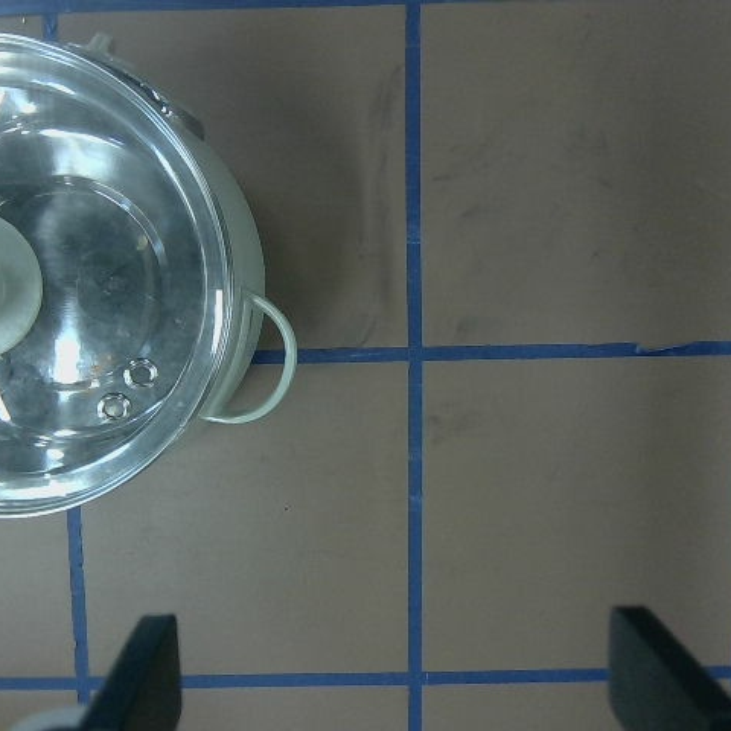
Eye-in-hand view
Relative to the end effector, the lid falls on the left.
